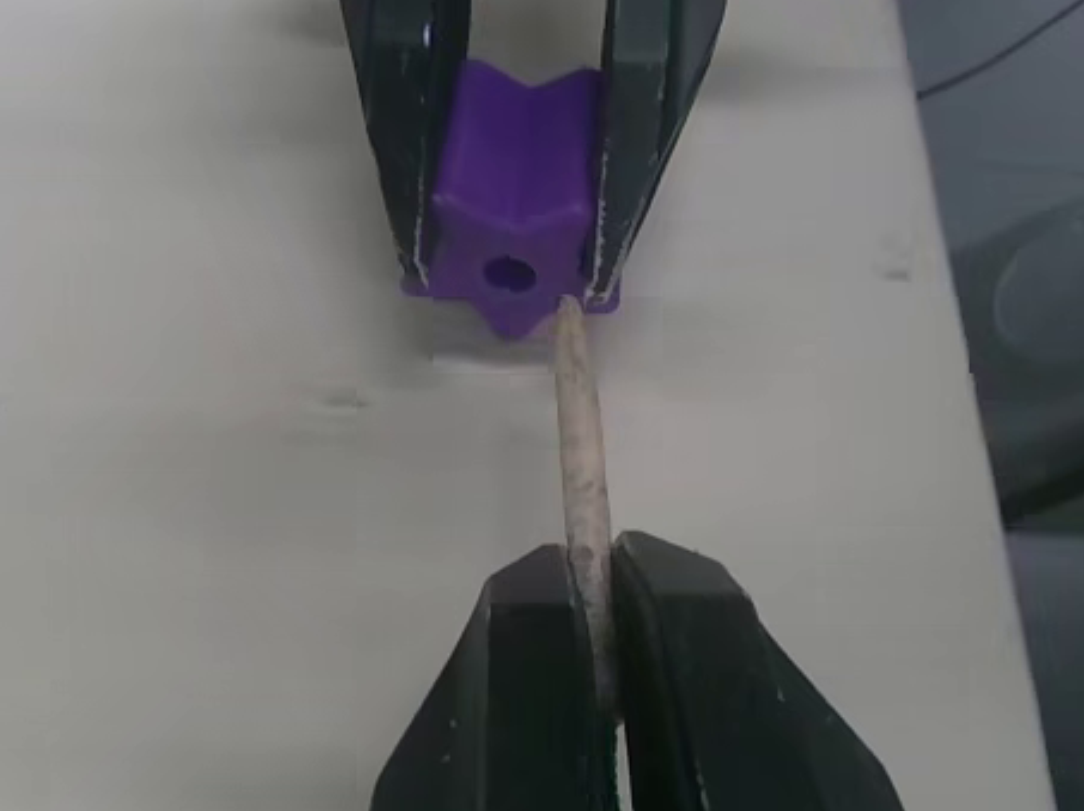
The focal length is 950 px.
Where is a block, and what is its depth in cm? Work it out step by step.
Location: (515, 216)
Edge pixels: (486, 321), (547, 82)
Size in the image = √((547 − 486)² + (321 − 82)²) = 247 px
Physical size ≈ 3.4 cm
Distance from the camera = focal length × physical size / size in the image = 950 × 3.4 / 247 = 13.1 cm
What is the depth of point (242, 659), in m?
0.128
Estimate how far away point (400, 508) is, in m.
0.139
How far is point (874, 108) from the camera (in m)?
0.179
